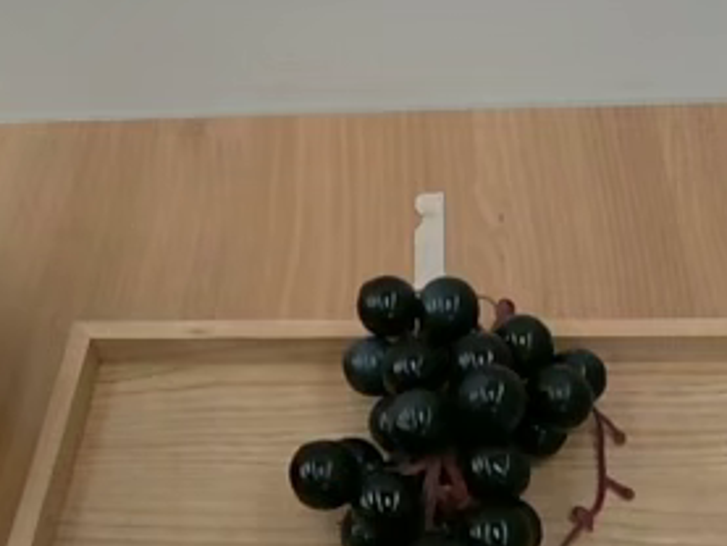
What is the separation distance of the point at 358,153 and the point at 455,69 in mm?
57

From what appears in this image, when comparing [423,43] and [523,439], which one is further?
[423,43]

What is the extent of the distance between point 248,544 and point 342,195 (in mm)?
174

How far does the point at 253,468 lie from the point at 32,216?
0.582 feet

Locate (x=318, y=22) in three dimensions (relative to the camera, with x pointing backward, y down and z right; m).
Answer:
(-0.450, -0.107, -0.019)

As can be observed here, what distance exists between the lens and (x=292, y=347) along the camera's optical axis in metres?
0.367

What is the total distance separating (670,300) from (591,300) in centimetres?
3.0

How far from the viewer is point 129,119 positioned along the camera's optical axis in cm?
49.4

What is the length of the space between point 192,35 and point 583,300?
0.207 m

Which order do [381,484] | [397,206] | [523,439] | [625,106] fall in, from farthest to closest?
[625,106], [397,206], [523,439], [381,484]

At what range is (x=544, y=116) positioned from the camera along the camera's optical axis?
47.1cm

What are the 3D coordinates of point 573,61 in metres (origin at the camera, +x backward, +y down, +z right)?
(-0.458, -0.093, 0.093)

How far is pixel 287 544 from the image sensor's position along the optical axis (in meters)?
0.323

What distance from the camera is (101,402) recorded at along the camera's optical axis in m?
0.368

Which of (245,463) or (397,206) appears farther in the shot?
(397,206)

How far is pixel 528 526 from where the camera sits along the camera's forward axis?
0.288 meters

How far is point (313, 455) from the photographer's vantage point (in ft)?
0.975

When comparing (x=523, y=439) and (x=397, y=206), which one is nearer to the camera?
(x=523, y=439)

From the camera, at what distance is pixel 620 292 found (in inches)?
15.56

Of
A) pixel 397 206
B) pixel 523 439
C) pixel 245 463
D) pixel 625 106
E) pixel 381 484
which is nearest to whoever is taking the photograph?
pixel 381 484

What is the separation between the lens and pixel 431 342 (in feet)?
1.068

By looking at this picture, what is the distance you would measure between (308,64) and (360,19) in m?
0.034

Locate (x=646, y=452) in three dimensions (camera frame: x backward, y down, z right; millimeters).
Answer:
(-336, 61, 95)
